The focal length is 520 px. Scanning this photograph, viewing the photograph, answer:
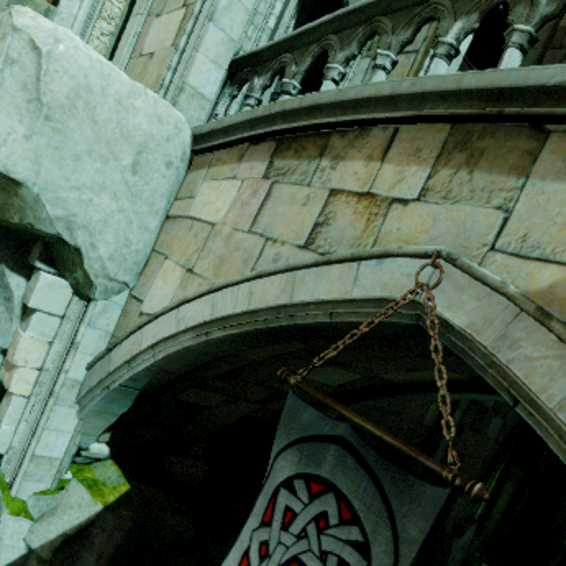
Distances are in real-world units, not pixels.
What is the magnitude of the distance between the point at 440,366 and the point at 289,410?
1.36 m

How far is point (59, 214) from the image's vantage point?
20.1 ft

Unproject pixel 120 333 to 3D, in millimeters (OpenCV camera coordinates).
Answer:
(-2255, 728, 7105)

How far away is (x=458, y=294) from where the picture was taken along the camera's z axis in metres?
3.65

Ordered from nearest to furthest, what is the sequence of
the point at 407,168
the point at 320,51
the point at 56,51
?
the point at 407,168 → the point at 56,51 → the point at 320,51

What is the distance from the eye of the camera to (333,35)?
631 cm

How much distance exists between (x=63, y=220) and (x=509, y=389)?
5138 millimetres

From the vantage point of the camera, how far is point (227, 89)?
765 centimetres

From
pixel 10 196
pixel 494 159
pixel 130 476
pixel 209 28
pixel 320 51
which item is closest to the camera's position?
pixel 494 159

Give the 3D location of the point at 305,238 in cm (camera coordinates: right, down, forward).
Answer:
(21, -39, 512)

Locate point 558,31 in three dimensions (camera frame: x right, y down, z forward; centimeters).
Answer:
(741, -667, 1553)

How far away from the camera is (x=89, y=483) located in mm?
6876

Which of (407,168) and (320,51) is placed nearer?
(407,168)

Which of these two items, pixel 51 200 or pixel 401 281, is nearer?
pixel 401 281

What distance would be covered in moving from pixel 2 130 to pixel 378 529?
532cm

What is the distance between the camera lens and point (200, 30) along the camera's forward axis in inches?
287

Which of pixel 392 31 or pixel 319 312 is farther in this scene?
pixel 392 31

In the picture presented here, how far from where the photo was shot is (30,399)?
692 cm

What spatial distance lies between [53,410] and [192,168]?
383 centimetres

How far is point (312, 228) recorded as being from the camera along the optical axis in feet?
16.7

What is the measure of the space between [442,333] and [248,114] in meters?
3.71

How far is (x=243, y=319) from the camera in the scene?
5290 mm

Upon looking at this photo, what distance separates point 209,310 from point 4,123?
2900 millimetres
